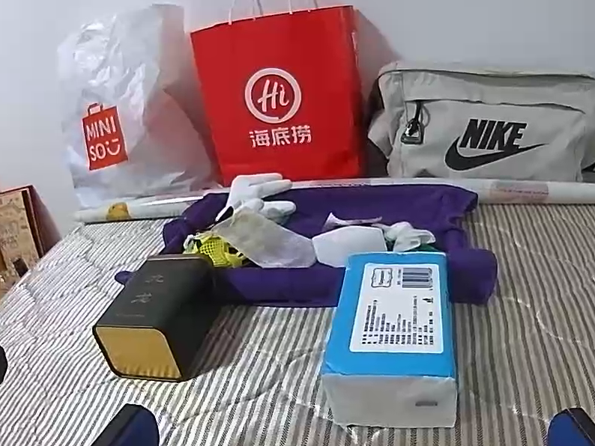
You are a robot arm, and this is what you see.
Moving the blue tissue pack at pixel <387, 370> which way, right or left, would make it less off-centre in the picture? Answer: left
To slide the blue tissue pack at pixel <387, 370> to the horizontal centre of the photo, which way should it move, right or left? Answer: left
